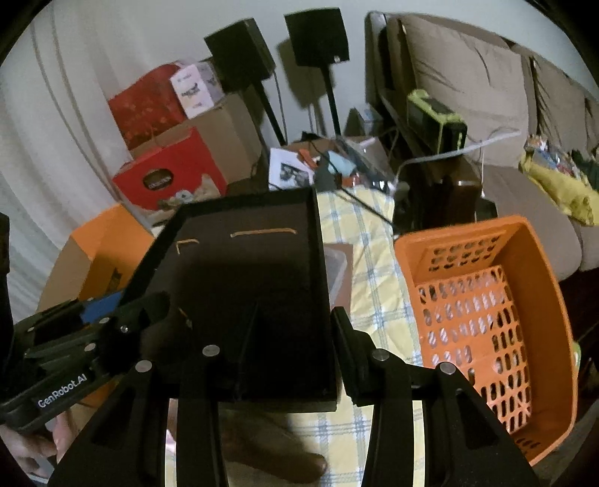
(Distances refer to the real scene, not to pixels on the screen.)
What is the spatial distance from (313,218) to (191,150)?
1.662 ft

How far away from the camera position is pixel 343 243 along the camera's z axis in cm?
22.6

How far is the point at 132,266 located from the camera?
28.6 centimetres

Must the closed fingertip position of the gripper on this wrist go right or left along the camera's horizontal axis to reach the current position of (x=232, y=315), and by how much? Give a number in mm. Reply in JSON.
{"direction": "left", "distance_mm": 39}

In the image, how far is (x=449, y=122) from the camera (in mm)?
273

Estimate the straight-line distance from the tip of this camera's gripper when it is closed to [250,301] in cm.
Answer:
3.1

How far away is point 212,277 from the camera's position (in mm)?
158

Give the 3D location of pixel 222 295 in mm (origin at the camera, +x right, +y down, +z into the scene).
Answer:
(-48, 31, 147)

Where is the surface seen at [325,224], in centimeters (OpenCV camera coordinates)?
(3.8, -2.9, 27.5)

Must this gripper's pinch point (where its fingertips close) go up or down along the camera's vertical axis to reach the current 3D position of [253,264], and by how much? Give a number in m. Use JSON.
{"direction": "up", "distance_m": 0.025}

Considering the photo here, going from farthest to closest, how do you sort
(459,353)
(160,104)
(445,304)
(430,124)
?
(160,104) → (430,124) → (445,304) → (459,353)

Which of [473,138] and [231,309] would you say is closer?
[231,309]

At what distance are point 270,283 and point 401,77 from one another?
838 millimetres

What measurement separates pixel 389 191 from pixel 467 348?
1.173 ft

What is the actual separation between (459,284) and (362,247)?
18.3 centimetres

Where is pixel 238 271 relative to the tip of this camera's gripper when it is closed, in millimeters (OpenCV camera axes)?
(-40, -20, 31)

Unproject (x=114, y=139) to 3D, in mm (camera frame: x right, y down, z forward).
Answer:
(-581, -353, 515)

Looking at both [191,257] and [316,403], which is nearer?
[316,403]

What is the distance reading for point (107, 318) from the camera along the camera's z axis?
94 millimetres

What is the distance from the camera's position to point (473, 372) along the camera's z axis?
0.650 ft

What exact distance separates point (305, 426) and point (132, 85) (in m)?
0.842

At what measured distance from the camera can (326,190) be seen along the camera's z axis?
1.843 ft

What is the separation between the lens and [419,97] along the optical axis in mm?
336

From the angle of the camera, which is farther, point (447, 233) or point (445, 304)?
point (445, 304)

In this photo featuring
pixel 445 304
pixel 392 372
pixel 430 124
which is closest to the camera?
pixel 392 372

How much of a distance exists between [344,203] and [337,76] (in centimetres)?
81.1

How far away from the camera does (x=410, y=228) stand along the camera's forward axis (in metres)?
0.414
